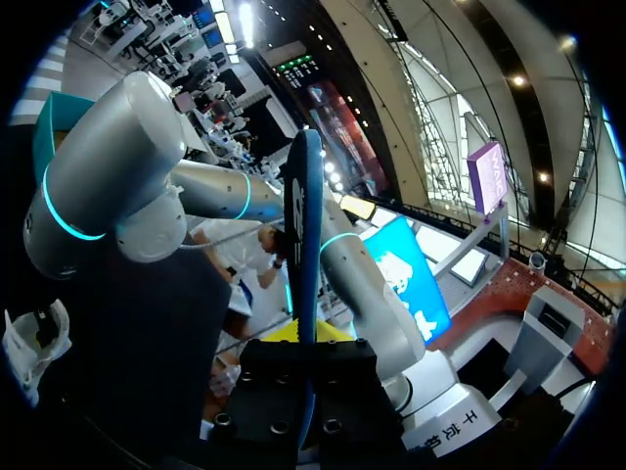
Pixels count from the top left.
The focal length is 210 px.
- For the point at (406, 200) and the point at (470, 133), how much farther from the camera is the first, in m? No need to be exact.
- 2.2 m
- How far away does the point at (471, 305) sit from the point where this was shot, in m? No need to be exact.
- 1.8 m
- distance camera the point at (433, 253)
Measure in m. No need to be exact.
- 2.9 m
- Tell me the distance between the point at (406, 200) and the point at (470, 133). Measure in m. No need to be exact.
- 3.0 m
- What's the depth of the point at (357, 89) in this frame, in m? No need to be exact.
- 5.0 m
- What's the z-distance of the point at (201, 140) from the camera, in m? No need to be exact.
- 2.0 m
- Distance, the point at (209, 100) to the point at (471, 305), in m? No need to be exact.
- 7.4 m
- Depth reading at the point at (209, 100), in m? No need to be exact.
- 4.5 m
